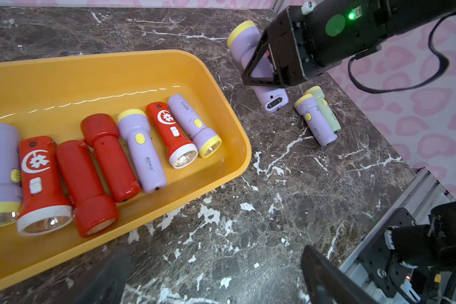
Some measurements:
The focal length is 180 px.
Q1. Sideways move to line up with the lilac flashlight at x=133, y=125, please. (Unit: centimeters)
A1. About 12.0 centimeters left, I think.

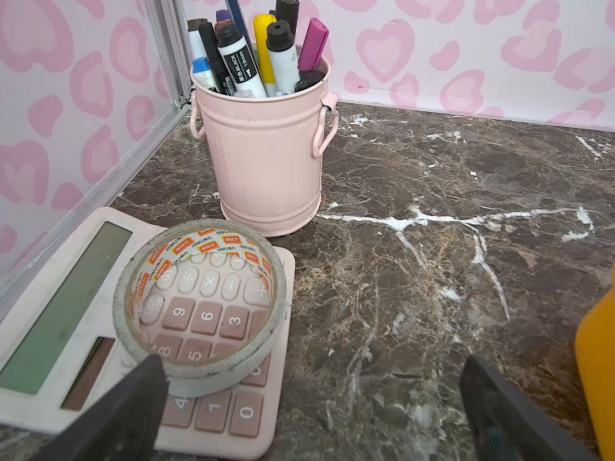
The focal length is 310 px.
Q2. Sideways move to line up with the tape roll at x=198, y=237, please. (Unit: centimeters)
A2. About 7.4 centimeters left, I think.

